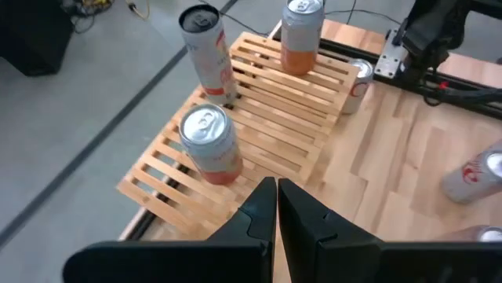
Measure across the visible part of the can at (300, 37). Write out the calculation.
Real size ≈ 6.0 cm
Opposite edges: (281, 36), (319, 38)
Apparent size = √((319 - 281)² + (38 - 36)²) = 38 px
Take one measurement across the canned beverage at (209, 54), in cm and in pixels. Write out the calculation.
Real size ≈ 5.2 cm
Opposite edges: (192, 59), (228, 50)
Apparent size = √((228 - 192)² + (59 - 50)²) = 37 px
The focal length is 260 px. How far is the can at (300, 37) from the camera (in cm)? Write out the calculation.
Distance = focal length × real size / apparent size = 260 × 6.0 / 38 = 41.1 cm
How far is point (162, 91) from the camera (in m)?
1.829
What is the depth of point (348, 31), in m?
0.759
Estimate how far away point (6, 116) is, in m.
1.815
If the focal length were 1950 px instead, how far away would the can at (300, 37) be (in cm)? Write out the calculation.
Distance = focal length × real size / apparent size = 1950 × 6.0 / 38 = 307.9 cm
